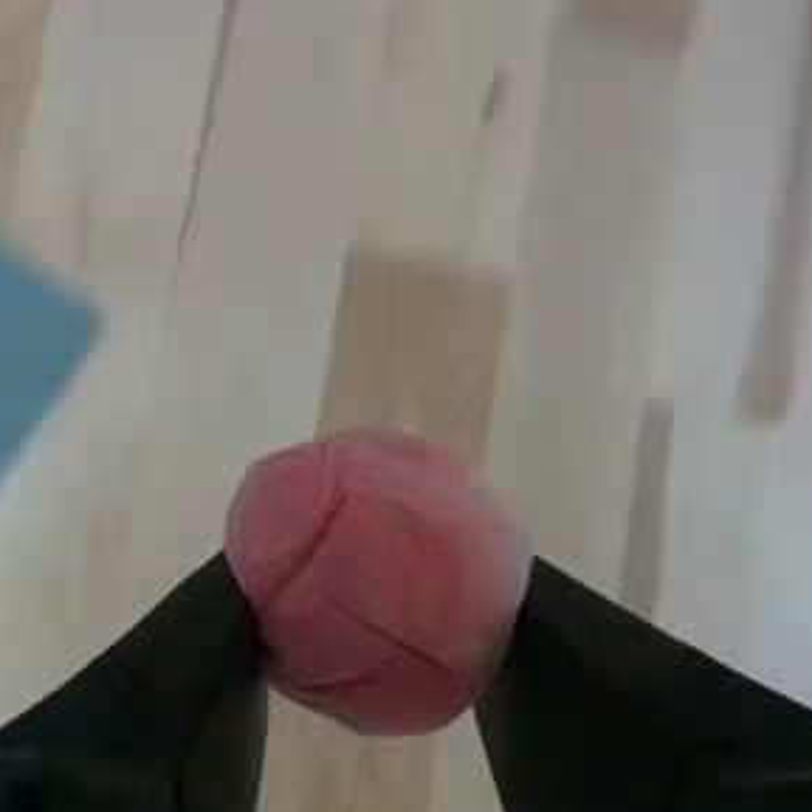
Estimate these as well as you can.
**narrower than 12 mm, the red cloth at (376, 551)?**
No

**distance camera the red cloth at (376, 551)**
3 in

